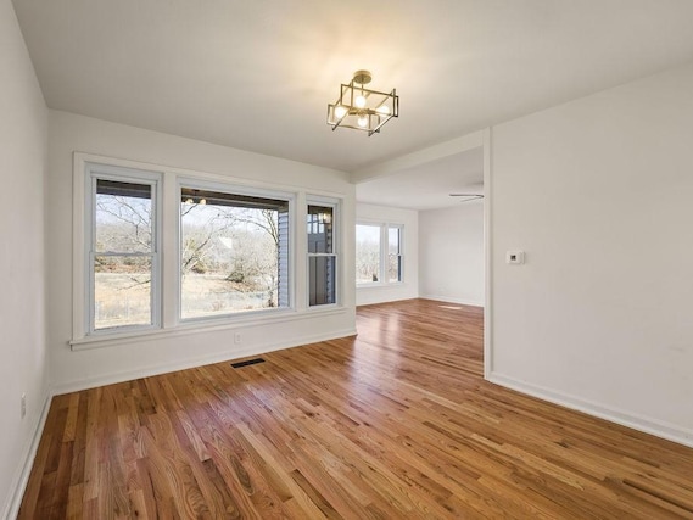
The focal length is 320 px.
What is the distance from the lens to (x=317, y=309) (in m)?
4.83

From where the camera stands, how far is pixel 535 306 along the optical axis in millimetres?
3015

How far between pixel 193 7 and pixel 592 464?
363cm

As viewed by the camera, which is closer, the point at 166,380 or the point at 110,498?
the point at 110,498

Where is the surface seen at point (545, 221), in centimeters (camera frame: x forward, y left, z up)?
(295, -185, 36)

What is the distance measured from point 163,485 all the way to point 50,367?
6.76ft

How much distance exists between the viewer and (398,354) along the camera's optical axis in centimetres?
421

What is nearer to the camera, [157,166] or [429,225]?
[157,166]

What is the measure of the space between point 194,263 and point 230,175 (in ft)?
3.84

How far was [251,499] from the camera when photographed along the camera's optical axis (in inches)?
68.5

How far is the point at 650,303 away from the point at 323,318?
3.72 m

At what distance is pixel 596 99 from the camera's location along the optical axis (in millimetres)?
2618

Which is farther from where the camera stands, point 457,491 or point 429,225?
point 429,225

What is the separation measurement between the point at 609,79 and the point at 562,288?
1.69m

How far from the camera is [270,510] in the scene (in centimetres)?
166

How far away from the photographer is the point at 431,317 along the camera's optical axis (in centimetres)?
676

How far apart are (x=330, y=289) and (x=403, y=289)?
4572 millimetres

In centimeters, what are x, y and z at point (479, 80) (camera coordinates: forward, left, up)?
(245, -103, 139)

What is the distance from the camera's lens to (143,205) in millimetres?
3556

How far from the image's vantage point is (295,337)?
460 cm

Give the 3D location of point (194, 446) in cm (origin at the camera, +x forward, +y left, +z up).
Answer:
(222, 105, -129)

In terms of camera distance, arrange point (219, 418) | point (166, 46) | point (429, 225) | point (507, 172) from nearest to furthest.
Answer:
point (166, 46) < point (219, 418) < point (507, 172) < point (429, 225)

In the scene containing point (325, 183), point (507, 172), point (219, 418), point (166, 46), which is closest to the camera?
point (166, 46)
